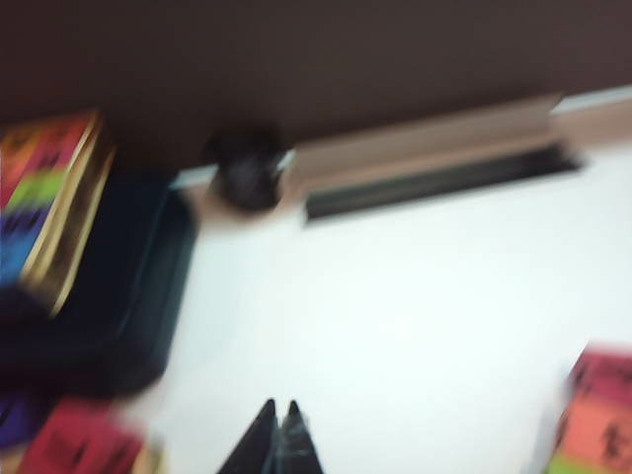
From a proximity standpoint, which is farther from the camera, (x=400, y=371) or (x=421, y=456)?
(x=400, y=371)

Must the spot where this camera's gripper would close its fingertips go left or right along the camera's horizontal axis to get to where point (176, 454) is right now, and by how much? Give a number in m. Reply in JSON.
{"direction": "left", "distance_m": 0.119}

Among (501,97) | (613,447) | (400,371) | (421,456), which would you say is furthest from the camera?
(501,97)

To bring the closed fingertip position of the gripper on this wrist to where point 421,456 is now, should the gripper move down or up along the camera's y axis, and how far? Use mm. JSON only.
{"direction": "down", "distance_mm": 138}

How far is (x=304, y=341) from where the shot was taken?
453mm

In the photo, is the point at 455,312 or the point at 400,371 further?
the point at 455,312

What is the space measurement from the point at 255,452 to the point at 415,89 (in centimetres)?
57.7

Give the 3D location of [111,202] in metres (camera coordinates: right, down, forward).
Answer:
(-0.240, -0.040, 0.508)

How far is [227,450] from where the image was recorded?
0.39 metres

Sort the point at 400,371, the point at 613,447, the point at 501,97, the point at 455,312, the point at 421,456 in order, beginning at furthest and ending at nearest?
the point at 501,97 > the point at 455,312 > the point at 400,371 > the point at 421,456 > the point at 613,447

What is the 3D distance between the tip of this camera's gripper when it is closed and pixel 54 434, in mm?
304

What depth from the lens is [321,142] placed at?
24.17 inches

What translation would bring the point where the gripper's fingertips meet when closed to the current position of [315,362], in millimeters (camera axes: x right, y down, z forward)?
(1, 83, 339)

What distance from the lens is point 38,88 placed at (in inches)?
20.20

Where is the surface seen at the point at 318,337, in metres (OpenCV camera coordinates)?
(-0.006, 0.100, 0.454)

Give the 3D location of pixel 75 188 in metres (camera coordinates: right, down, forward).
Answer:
(-0.259, -0.052, 0.469)

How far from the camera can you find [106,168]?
549 millimetres

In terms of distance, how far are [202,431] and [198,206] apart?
0.32 meters

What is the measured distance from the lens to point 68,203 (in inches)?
17.71

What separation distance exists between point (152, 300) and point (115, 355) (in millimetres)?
63

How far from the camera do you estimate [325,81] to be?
0.56 m

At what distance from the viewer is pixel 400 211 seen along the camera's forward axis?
565mm

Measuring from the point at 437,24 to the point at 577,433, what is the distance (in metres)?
0.45

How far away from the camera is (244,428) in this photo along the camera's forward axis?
40.0 centimetres

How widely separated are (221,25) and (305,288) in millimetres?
303

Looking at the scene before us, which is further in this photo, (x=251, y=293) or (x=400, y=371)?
(x=251, y=293)

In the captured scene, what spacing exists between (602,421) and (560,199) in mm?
299
